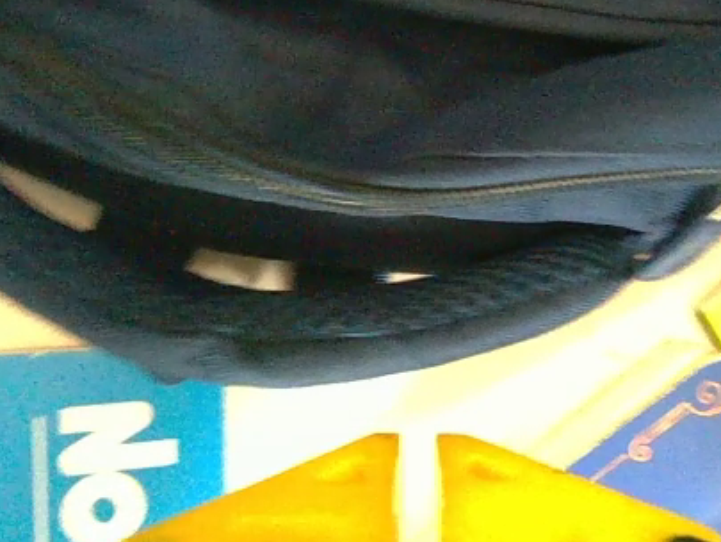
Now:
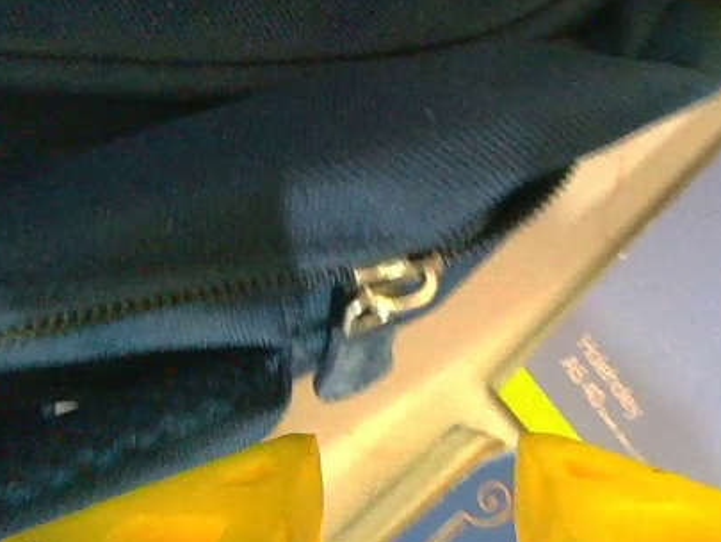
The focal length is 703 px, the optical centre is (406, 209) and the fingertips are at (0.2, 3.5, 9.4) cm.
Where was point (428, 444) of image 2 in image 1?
[646, 353]
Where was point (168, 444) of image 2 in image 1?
[559, 293]
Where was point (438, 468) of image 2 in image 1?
[660, 369]
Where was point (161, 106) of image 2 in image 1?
[594, 44]
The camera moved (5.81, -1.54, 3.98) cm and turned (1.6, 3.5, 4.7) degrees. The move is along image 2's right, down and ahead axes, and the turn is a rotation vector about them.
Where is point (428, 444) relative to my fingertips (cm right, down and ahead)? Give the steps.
Match in image 1: (646, 353)
Lens distortion: small
Without the rotation = (646, 353) rotated by (-1.6, -3.5, -4.7) degrees = (612, 352)
Shift in x = 612 - 428 = 184 px
Pixels from centre = 612 - 406 = 206 px
Depth = (focal length × move right - pixels from centre × move ahead) / shift = (703 × 5.81 - 206 × 3.98) / 184 = (4084.43 - 819.88) / 184 = 3264.55 / 184 = 17.7 cm
Right of the camera = (x - centre x) × depth / focal length = (428 - 406) × 17.7 / 703 = 0.6 cm
Down from the camera = (y - centre y) × depth / focal length = (444 - 209) × 17.7 / 703 = 5.9 cm
Offset = (right, down, depth) - fingertips = (0.6, 5.9, 17.7) - (0.2, 3.5, 9.4) = (0.4, 2.4, 8.3) cm
Between the fingers? no
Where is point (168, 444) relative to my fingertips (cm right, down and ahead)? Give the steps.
Match in image 1: (559, 293)
Lens distortion: small
Without the rotation = (559, 293) rotated by (-1.6, -3.5, -4.7) degrees = (522, 301)
Shift in x = 522 - 168 = 354 px
Pixels from centre = 522 - 406 = 116 px
Depth = (focal length × move right - pixels from centre × move ahead) / shift = (703 × 5.81 - 116 × 3.98) / 354 = (4084.43 - 461.68) / 354 = 3622.75 / 354 = 10.2 cm
Right of the camera = (x - centre x) × depth / focal length = (168 - 406) × 10.2 / 703 = -3.5 cm
Down from the camera = (y - centre y) × depth / focal length = (444 - 209) × 10.2 / 703 = 3.4 cm
Offset = (right, down, depth) - fingertips = (-3.5, 3.4, 10.2) - (0.2, 3.5, 9.4) = (-3.7, -0.1, 0.8) cm
Between the fingers? maybe
